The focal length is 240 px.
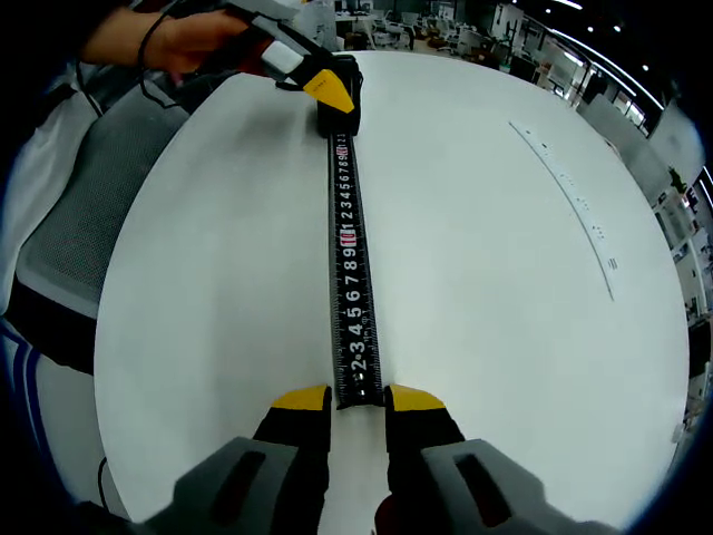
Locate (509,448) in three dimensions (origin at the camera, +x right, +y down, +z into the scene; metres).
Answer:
(0.103, 0.120, 0.106)

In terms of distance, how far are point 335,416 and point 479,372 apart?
9.5cm

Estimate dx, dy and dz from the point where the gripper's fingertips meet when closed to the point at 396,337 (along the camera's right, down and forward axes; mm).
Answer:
(17, -24, 16)

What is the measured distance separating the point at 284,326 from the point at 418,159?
191 millimetres

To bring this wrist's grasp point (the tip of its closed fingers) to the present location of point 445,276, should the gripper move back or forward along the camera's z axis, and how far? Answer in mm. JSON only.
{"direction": "forward", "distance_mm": 32}

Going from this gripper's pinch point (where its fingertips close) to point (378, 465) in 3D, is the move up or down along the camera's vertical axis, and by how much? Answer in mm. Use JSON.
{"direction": "down", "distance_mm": 53}

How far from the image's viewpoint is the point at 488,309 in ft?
0.483

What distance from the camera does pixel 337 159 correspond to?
0.191m

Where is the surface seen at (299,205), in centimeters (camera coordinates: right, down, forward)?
(-5.1, -5.7, 18.2)

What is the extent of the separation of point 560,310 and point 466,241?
0.106m

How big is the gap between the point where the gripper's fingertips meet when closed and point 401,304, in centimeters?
5.4

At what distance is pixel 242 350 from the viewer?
13.6 cm

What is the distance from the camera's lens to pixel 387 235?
0.559 feet

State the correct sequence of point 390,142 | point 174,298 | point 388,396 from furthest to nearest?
point 390,142 → point 174,298 → point 388,396

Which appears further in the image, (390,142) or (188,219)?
(390,142)

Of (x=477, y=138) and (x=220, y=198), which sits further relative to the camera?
(x=477, y=138)

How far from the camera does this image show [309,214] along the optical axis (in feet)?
0.585

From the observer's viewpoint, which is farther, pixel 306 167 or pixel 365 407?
pixel 306 167

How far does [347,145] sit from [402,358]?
0.625ft

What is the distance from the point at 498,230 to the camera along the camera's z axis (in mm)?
174

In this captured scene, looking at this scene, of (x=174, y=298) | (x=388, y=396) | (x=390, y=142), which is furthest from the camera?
(x=390, y=142)

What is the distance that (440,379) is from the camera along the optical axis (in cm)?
13.0

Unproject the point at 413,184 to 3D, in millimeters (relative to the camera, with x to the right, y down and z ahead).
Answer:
(46, -80, 192)

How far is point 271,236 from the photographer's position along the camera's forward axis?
171mm

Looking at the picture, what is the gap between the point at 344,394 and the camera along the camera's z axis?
0.366 feet

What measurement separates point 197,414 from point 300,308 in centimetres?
11.3

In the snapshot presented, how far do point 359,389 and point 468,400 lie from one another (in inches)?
2.86
